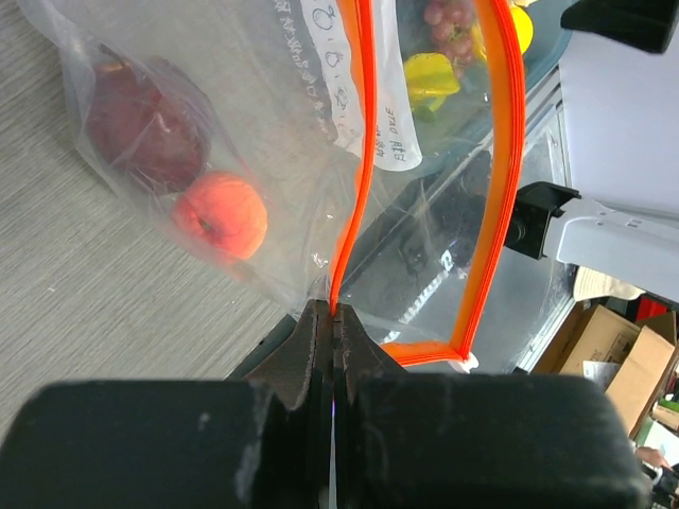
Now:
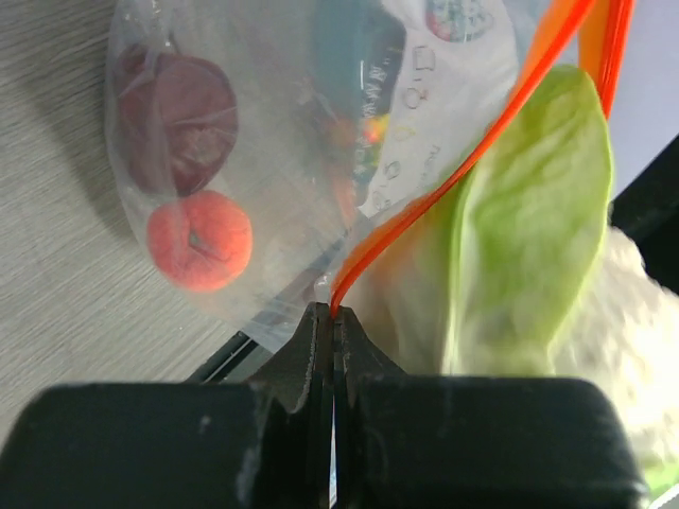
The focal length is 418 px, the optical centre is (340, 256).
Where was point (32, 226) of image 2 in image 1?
[72, 214]
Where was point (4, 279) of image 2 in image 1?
[59, 262]
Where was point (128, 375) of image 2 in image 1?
[191, 348]
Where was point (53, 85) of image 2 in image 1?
[62, 86]
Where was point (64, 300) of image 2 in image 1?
[114, 279]
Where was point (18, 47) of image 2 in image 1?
[26, 58]
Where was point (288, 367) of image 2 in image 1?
on the gripper
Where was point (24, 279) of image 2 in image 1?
[76, 261]
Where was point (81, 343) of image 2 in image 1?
[138, 317]
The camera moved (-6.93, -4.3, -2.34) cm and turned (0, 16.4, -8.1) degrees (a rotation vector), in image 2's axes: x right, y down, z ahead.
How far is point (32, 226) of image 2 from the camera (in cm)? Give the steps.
Same point in image 1: (72, 214)
Lens distortion: small
With the camera's turn undone = (72, 214) rotated by (0, -16.4, 8.1) degrees = (-129, 144)
Disparity in x = -129 - 32 = -161 px
Pixels from centre = -129 - 340 = -469 px
Depth = (focal length * move right - pixels from centre * move ahead) / disparity = (418 * (-6.93) - (-469) * (-2.34)) / (-161) = (-2896.74 - 1097.46) / (-161) = -3994.2 / (-161) = 24.8 cm
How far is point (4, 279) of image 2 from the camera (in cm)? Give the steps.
Same point in image 1: (59, 262)
Lens distortion: small
With the camera's turn undone = (59, 262) rotated by (0, -16.4, 8.1) degrees = (-160, 202)
Disparity in x = -160 - 4 = -164 px
Pixels from centre = -160 - 340 = -500 px
Depth = (focal length * move right - pixels from centre * move ahead) / disparity = (418 * (-6.93) - (-500) * (-2.34)) / (-164) = (-2896.74 - 1170) / (-164) = -4066.74 / (-164) = 24.8 cm
